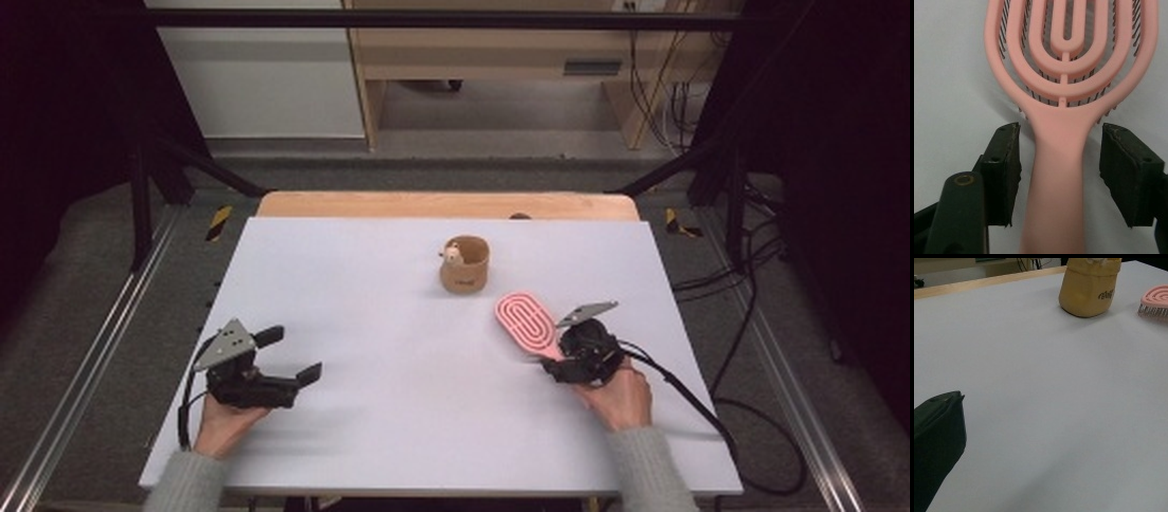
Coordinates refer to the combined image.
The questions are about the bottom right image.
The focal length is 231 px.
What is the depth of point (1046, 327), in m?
0.311
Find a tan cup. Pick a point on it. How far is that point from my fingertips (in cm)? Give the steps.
Where the fingertips would meet: pixel (1070, 400), depth ≈ 11.4 cm
Tan cup: pixel (1089, 290), depth ≈ 31.2 cm
Forward = object depth - fingertip depth = 31.2 - 11.4 = 19.8 cm
Right of the fingertips ≈ 4.3 cm
Down from the fingertips ≈ -13.7 cm
Total distance = sqrt(forward^2 + right^2 + down^2) = sqrt(19.8^2 + 4.3^2 + (-13.7)^2) = 24.5 cm
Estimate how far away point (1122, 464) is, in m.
0.168
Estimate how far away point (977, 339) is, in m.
0.275
